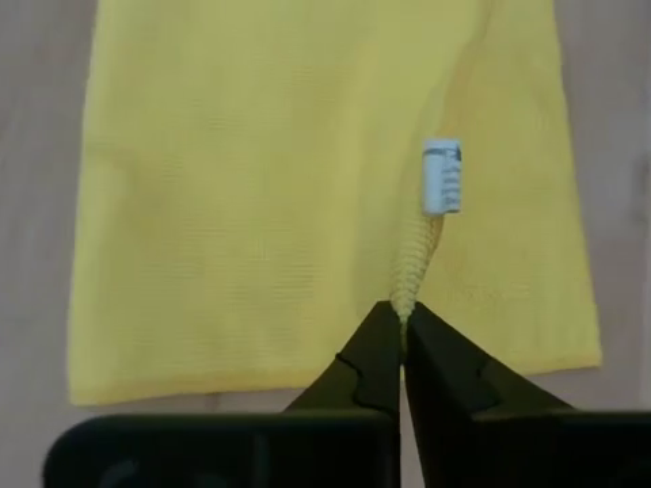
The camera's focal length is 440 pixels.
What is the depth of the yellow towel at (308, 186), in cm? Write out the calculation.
Actual span ≈ 21.1 cm
Endpoints: (80, 203), (572, 168)
Span in pixels = √((572 - 80)² + (203 - 168)²) = 493 px
Depth = focal length × actual span / span in pixels = 440 × 21.1 / 493 = 18.8 cm
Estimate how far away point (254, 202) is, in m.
0.167
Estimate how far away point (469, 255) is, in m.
0.188
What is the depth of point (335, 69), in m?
0.185
